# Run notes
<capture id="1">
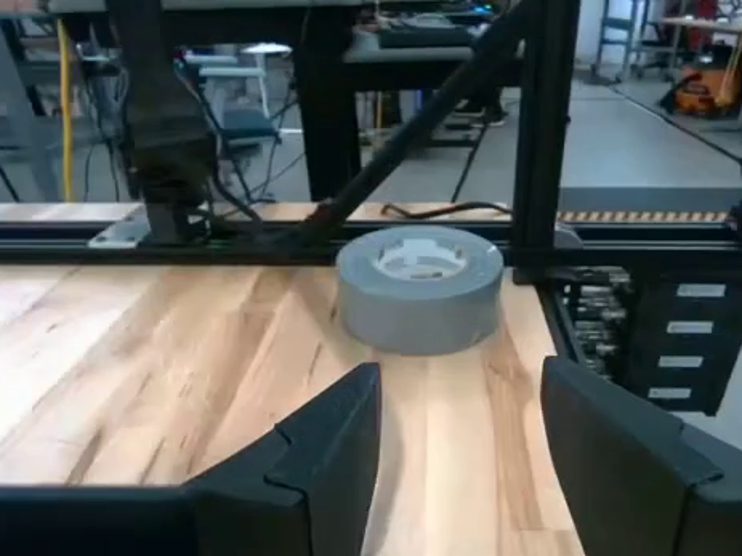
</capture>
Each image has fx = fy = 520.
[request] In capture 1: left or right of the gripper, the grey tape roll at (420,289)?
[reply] left
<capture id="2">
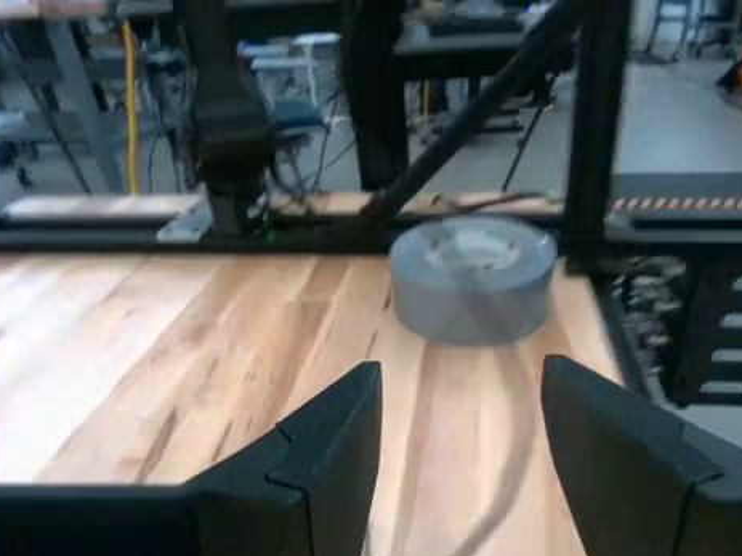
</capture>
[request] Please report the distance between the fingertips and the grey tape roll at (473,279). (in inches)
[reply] 11.7
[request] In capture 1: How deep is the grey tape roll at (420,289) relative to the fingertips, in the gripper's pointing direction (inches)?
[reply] 10.9
